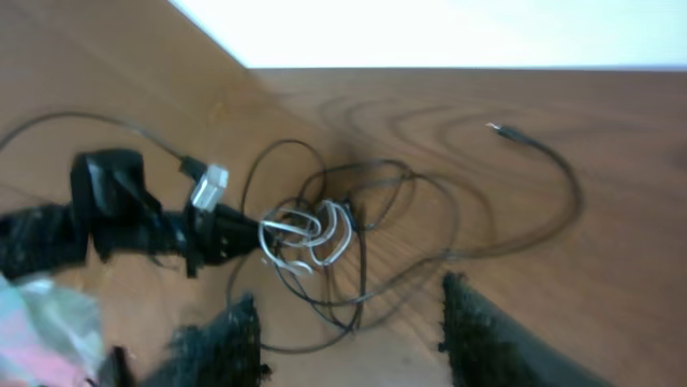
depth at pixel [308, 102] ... 28.8 inches
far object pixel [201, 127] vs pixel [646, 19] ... pixel [201, 127]
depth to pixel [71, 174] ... 14.3 inches
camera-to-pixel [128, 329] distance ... 30.0 inches
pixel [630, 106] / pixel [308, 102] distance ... 21.2 inches
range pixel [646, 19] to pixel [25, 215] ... 25.1 inches
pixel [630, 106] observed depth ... 13.0 inches
